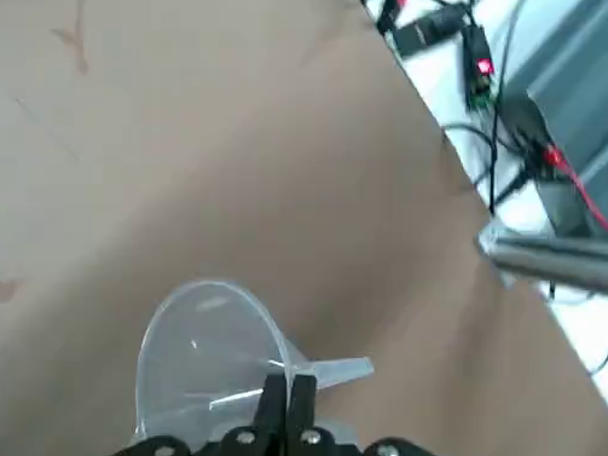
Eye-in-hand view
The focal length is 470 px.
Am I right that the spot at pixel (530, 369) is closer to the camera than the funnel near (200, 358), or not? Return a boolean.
false
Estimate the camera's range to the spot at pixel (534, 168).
55.1cm
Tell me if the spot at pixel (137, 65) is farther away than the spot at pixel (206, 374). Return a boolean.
true
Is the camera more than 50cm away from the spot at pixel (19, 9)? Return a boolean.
false
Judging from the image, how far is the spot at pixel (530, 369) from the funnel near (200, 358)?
52.9cm
